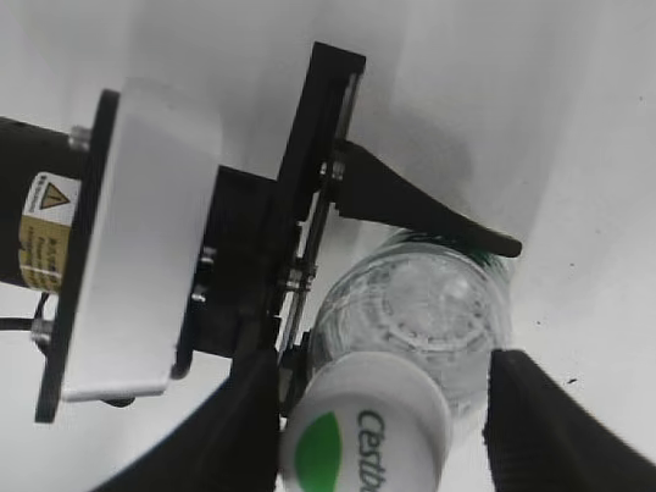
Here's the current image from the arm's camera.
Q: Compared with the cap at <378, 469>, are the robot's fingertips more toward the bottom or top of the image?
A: Top.
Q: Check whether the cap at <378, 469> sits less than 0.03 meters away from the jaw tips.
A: Yep.
